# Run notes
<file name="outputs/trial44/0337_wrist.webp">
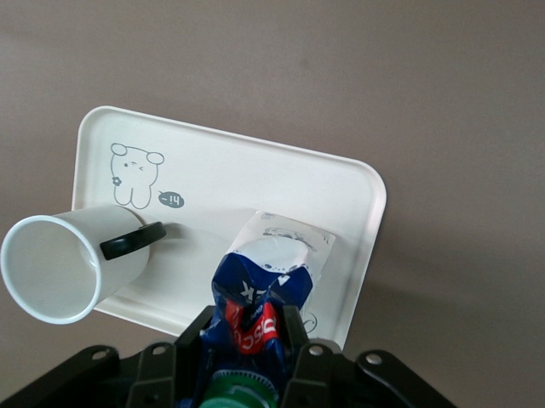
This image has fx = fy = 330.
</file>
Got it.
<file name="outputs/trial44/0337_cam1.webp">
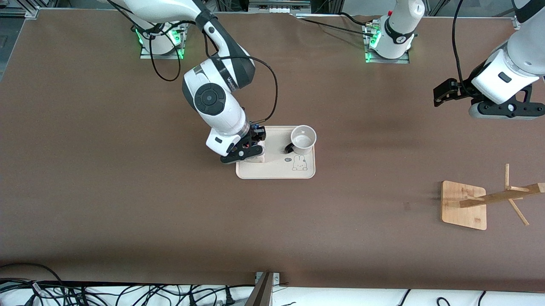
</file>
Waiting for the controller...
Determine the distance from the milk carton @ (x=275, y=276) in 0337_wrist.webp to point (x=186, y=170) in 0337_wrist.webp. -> 18.9 centimetres.
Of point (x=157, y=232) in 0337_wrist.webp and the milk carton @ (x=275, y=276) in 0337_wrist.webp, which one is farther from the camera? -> Point (x=157, y=232) in 0337_wrist.webp.
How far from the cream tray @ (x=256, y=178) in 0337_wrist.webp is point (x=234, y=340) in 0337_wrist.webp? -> 19.8 centimetres.
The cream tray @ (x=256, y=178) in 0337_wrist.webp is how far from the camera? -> 31.6 centimetres.
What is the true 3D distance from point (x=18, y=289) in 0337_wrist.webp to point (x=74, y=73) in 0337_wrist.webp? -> 21.5 centimetres.
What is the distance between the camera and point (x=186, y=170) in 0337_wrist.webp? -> 32.7 centimetres.
